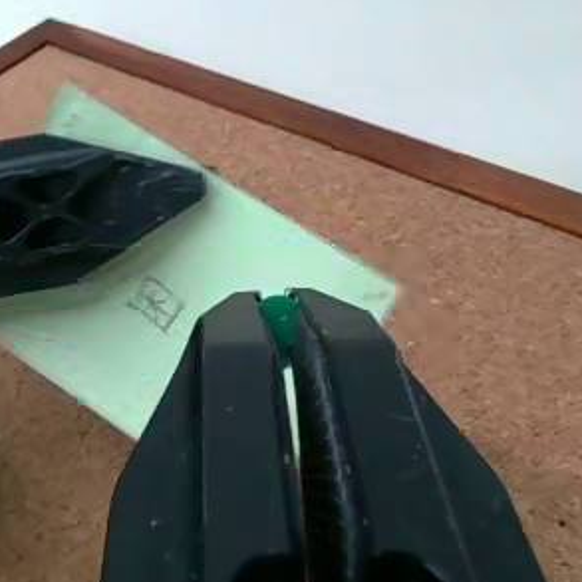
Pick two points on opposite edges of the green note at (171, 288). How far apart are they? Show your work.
Actual size ≈ 4.7 cm
Edges: (97, 411), (234, 187)
Size in pixels = sqrt((234 - 97)^2 + (411 - 187)^2) = 263 px
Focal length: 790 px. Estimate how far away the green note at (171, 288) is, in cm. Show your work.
Depth = focal length * actual size / size in pixels = 790 * 4.7 / 263 = 14.1 cm
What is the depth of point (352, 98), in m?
0.334
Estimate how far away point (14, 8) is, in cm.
44.6
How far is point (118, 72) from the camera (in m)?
0.362
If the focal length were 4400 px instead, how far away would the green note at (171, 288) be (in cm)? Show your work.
Depth = focal length * actual size / size in pixels = 4400 * 4.7 / 263 = 78.6 cm
